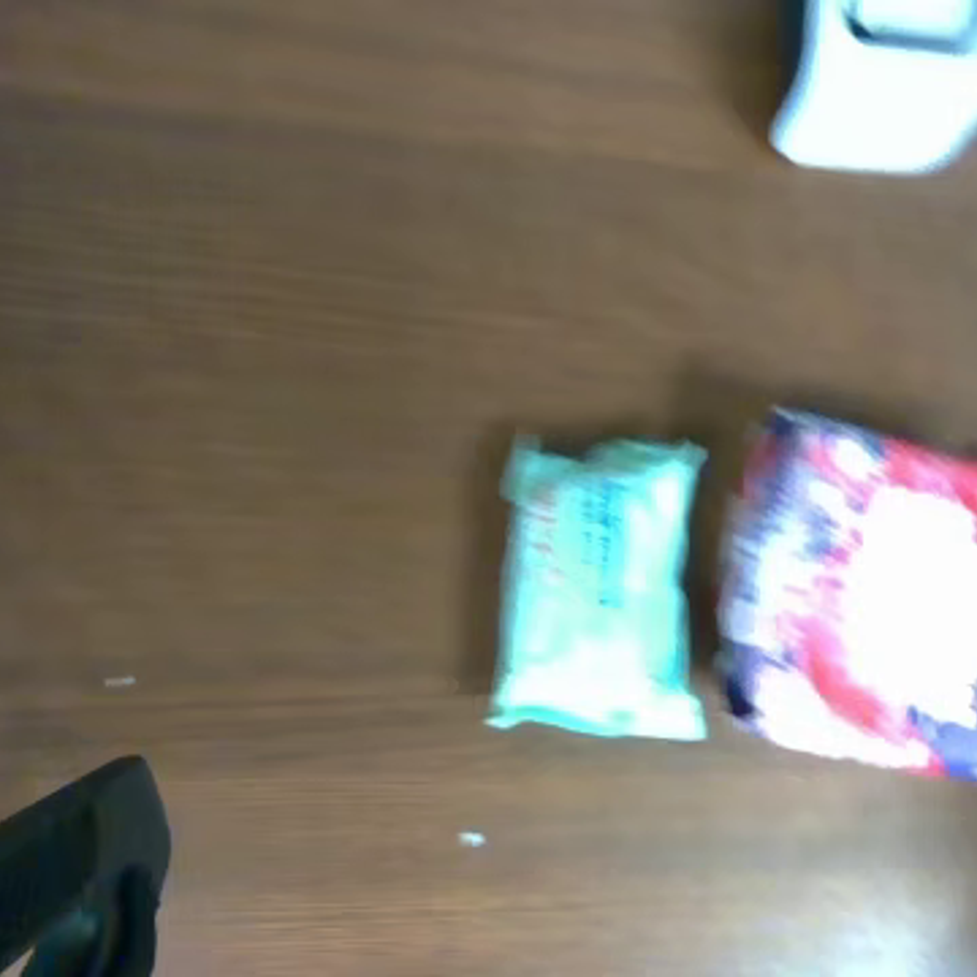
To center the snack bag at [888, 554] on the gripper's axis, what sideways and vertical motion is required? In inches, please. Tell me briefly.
It's 4.5 inches to the right and 4.2 inches down.
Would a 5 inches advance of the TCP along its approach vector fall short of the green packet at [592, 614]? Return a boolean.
True
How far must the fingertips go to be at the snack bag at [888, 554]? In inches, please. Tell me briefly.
That's about 11.1 inches.
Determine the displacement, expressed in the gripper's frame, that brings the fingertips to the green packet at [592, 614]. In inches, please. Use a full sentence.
It's 0.2 inches to the left, 4.9 inches down and 8.6 inches forward in the gripper's frame.
